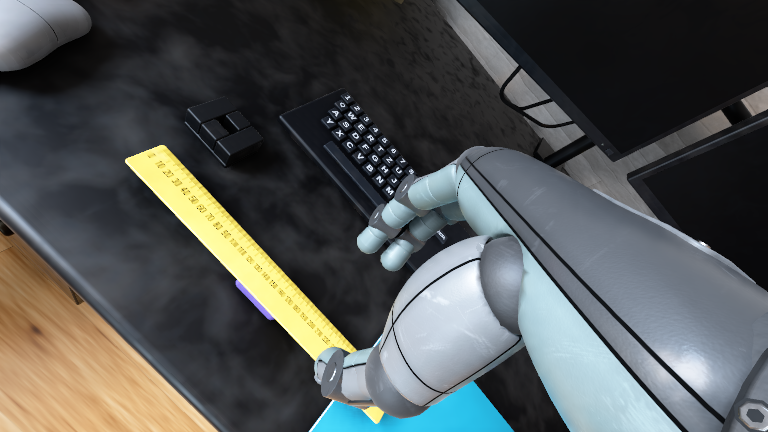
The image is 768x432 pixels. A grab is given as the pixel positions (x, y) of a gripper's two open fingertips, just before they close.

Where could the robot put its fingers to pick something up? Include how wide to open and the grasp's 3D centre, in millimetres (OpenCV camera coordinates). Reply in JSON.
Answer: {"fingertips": [[200, 166], [261, 132]], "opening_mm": 83, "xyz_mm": [-159, -72, 349]}

